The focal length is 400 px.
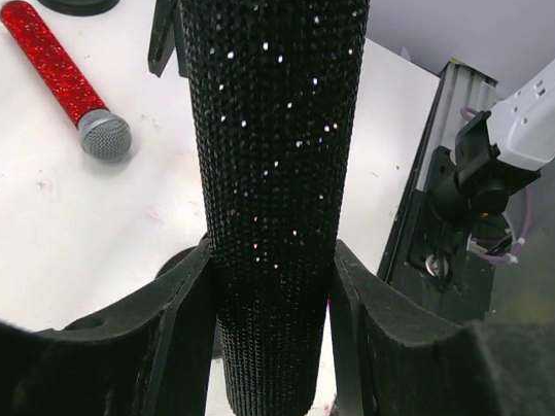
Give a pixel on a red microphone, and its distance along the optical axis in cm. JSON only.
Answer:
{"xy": [56, 61], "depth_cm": 44.2}

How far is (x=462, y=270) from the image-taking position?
0.49 meters

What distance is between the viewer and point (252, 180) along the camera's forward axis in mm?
84

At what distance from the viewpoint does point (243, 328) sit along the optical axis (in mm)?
124

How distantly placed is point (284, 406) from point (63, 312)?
0.29m

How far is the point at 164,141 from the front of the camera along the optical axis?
1.549ft

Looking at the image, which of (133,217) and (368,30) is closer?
(133,217)

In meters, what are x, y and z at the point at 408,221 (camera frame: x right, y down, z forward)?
(0.164, 0.017, 0.500)

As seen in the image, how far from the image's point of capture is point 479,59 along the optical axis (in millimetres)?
656

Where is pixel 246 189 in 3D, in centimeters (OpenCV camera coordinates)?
(-0.7, -0.4, 8.7)

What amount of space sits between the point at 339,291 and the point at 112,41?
52.6 centimetres

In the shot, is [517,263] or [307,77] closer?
[307,77]

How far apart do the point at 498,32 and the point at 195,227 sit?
1.823 ft

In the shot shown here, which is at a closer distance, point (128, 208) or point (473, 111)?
point (128, 208)

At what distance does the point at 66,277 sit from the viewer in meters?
0.38

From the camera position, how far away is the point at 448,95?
0.64m

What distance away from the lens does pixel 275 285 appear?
0.348 feet

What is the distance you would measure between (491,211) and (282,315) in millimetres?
395
